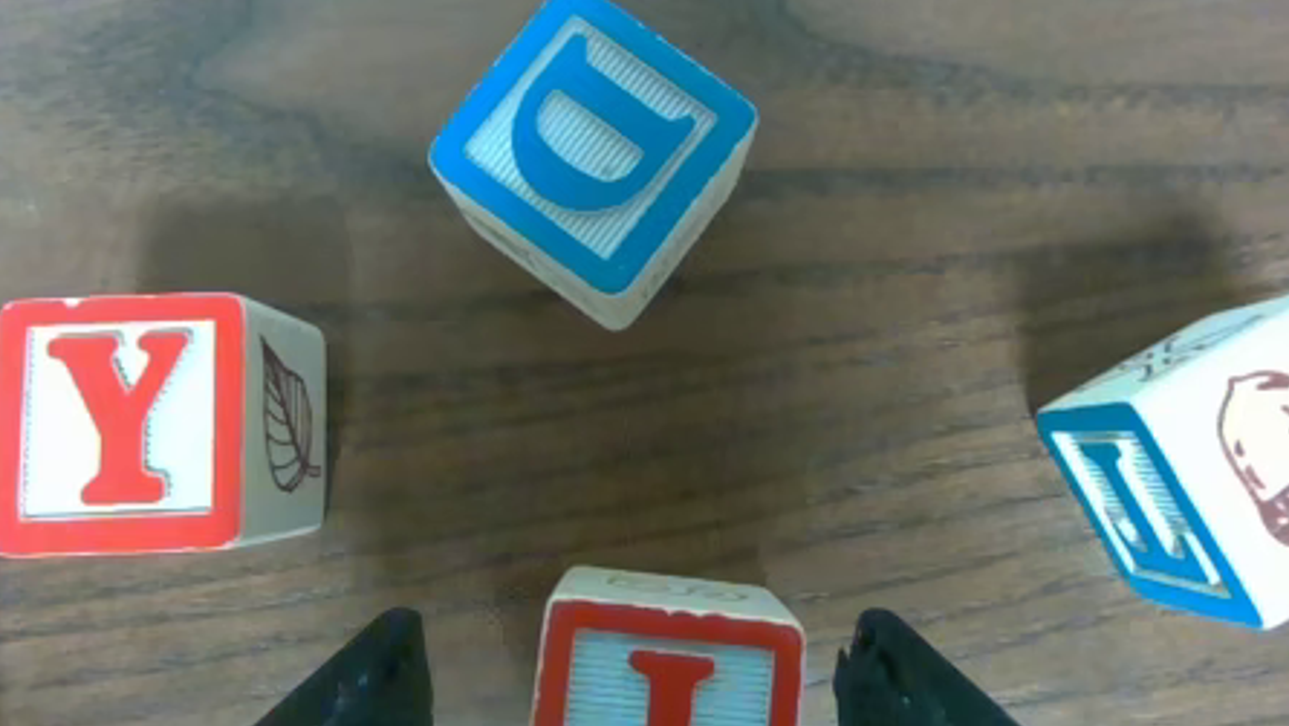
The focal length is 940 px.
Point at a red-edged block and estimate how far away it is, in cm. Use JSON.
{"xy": [154, 389], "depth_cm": 10.9}
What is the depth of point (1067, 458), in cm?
13.4
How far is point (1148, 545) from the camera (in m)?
0.123
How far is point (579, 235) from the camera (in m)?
0.113
